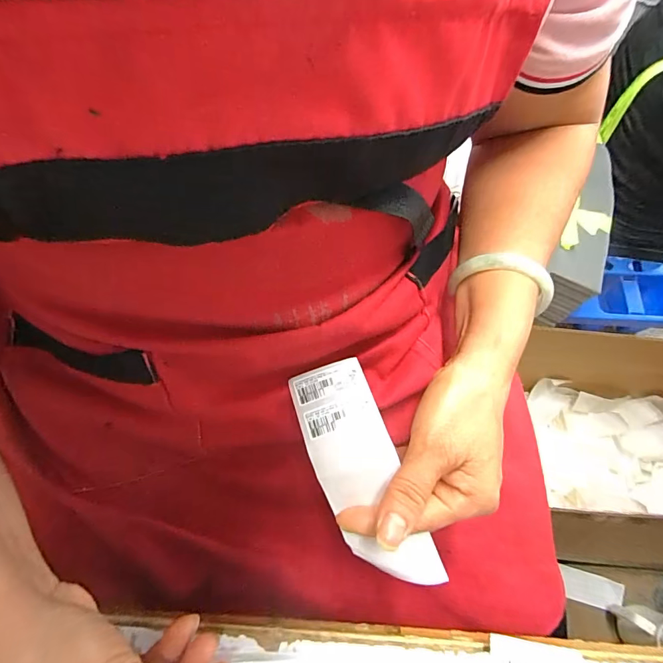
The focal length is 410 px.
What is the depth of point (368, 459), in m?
0.244
